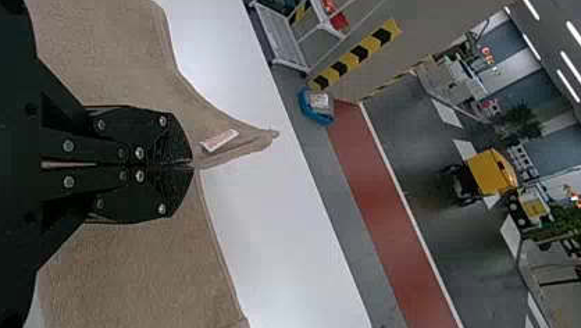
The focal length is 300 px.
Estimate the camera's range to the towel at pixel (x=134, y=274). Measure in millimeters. 296 mm.
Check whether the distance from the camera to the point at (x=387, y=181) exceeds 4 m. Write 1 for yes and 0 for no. 0
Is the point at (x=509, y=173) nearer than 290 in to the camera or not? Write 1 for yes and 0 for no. 1
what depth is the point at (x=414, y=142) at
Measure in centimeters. 411.9 cm.
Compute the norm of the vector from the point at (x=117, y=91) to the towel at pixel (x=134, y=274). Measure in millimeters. 201 mm.
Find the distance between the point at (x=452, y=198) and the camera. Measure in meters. 4.247 m.
